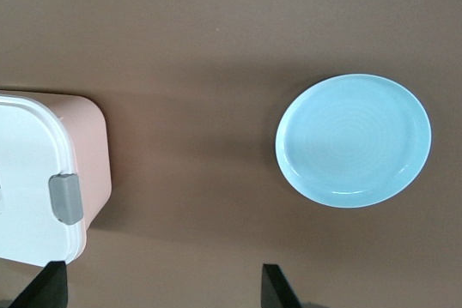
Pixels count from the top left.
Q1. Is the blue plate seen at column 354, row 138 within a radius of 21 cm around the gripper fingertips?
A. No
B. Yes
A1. A

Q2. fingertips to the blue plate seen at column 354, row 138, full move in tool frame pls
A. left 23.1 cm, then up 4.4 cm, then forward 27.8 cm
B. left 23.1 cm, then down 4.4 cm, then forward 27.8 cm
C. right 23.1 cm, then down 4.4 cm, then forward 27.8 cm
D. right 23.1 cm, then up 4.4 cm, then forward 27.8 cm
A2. D

